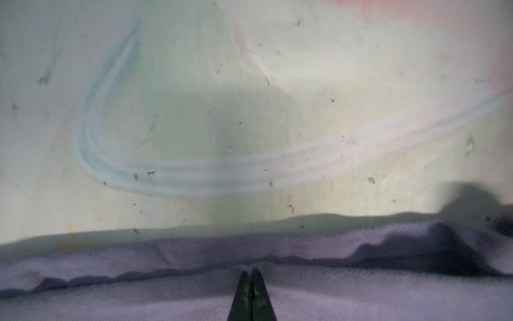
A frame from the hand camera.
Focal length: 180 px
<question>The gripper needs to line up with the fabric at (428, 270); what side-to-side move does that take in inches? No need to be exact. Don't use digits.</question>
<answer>right: four inches</answer>
